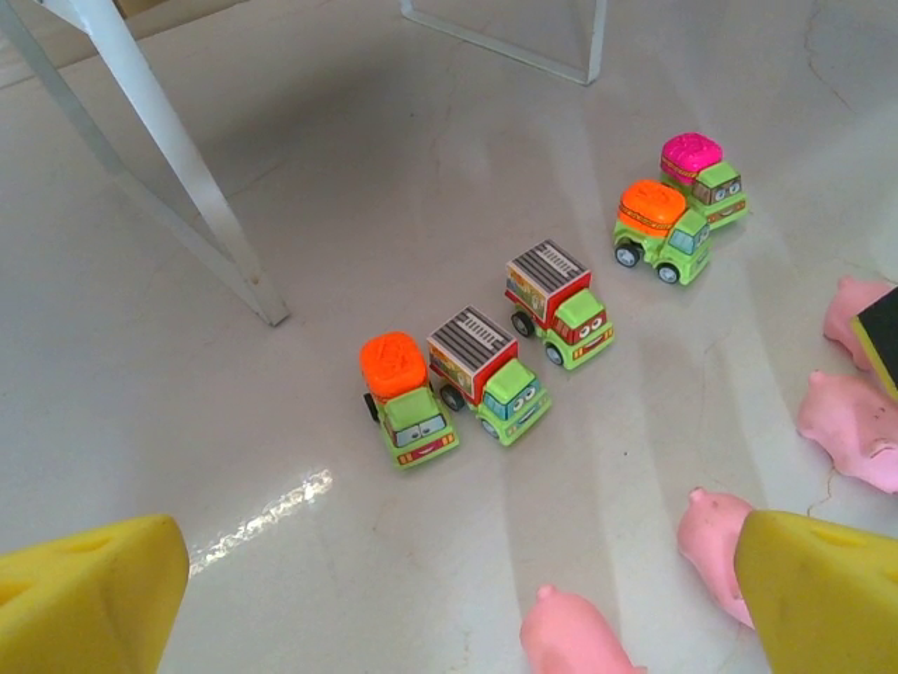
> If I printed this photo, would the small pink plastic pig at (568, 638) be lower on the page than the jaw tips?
Yes
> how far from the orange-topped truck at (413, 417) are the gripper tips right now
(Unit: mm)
126 mm
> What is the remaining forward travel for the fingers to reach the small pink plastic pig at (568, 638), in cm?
4.3 cm
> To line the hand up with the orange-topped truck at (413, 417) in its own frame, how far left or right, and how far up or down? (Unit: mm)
Left: 17 mm and down: 52 mm
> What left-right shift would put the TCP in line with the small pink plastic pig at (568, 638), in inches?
Right: 1.4 in
